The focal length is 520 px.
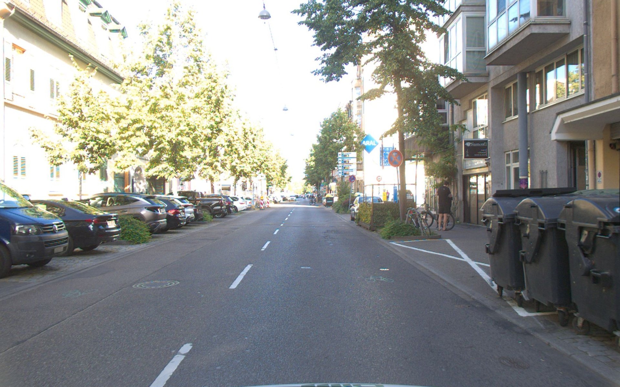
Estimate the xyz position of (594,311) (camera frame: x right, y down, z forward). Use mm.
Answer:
(2854, 1180, 5337)

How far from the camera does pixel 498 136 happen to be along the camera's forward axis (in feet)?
68.8

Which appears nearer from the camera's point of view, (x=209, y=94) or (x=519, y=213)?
(x=519, y=213)

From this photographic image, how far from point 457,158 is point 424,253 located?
13.2 meters

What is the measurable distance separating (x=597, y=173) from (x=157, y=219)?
47.1 ft

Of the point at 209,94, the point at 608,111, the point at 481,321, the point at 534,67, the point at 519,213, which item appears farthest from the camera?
the point at 209,94

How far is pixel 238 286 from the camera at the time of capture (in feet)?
28.0

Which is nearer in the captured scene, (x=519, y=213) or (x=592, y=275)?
(x=592, y=275)

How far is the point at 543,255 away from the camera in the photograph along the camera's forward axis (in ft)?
20.5

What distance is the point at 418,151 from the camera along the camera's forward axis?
26.2 metres

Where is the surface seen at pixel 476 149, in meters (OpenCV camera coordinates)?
(6.51, -1.57, 21.08)

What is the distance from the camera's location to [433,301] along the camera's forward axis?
300 inches

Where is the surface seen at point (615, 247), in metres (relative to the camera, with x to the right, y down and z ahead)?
(2.85, 0.51, 4.95)

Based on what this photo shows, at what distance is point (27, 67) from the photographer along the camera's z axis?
76.1ft

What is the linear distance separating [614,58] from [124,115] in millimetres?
23465

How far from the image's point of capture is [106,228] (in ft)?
45.9

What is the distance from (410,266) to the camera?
11449 mm

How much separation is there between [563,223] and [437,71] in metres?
12.7

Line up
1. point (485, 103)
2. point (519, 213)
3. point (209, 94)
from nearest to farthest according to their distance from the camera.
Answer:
point (519, 213) → point (485, 103) → point (209, 94)

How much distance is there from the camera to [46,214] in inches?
437

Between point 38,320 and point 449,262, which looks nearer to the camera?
point 38,320

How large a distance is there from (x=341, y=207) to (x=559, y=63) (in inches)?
1130

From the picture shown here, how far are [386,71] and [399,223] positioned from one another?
497 cm
